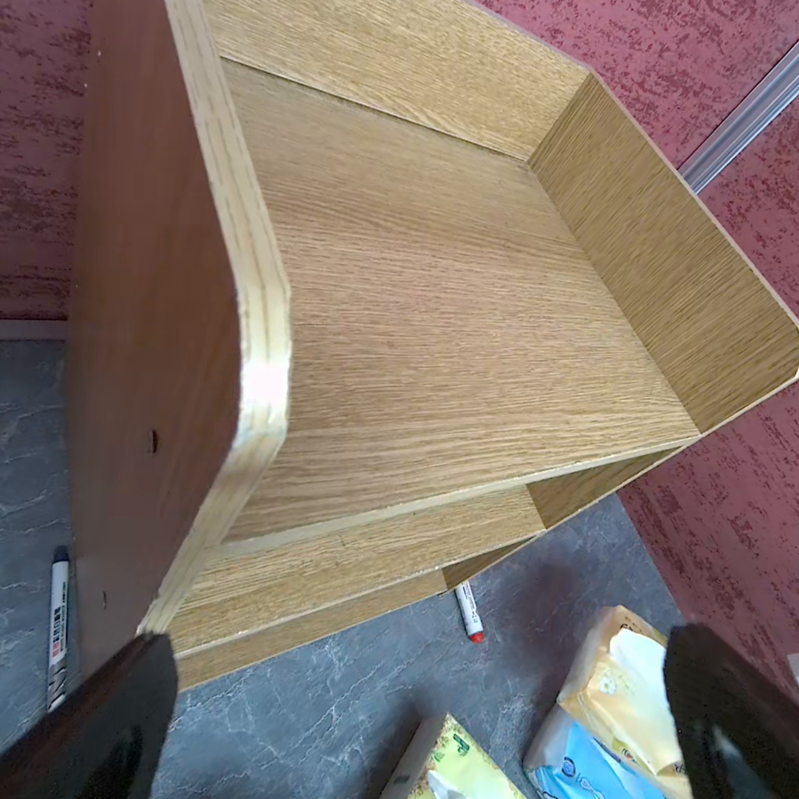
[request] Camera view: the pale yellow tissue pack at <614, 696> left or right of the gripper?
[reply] Easy: right.
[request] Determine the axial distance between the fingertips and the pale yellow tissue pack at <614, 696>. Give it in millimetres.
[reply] Around 211mm forward.
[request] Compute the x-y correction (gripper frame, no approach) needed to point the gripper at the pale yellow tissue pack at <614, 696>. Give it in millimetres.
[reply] It's 165mm right and 350mm down.
